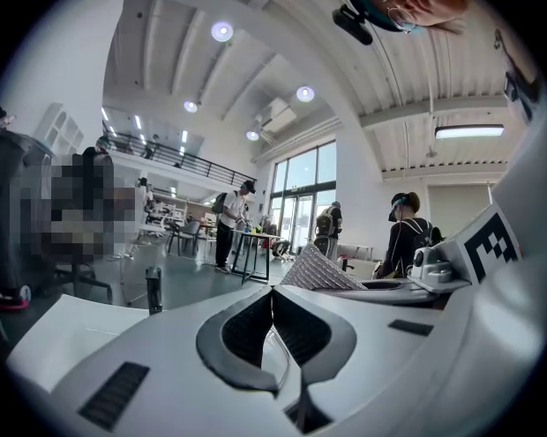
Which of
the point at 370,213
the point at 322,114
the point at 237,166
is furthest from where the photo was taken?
the point at 237,166

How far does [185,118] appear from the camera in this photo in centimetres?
423.8

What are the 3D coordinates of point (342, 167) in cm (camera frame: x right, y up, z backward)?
(204.8, 150.1, -354.1)

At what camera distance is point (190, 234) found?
99.71 inches

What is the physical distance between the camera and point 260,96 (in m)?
3.936

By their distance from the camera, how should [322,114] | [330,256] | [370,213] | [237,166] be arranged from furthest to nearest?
[237,166] > [322,114] > [370,213] > [330,256]

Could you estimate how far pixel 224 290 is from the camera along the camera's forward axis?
4.906ft

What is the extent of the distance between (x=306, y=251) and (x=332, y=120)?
5.123 m

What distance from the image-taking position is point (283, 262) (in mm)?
3583

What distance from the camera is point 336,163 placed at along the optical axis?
3.723m

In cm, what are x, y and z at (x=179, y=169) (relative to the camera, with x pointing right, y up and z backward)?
(-377.6, 197.0, -452.3)

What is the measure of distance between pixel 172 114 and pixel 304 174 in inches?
240.75

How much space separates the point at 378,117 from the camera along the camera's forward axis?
4.011ft

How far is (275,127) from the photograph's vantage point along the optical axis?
4.866 m

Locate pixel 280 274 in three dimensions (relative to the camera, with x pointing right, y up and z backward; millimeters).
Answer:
(150, -1128, -2554)

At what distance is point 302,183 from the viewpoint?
4983mm

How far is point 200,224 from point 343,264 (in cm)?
278.4

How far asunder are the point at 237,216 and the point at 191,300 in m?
1.389

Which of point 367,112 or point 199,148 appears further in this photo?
point 199,148

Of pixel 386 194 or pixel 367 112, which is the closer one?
pixel 367 112

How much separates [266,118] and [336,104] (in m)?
4.073

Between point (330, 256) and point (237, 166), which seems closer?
point (330, 256)

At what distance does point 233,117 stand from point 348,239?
661.0cm
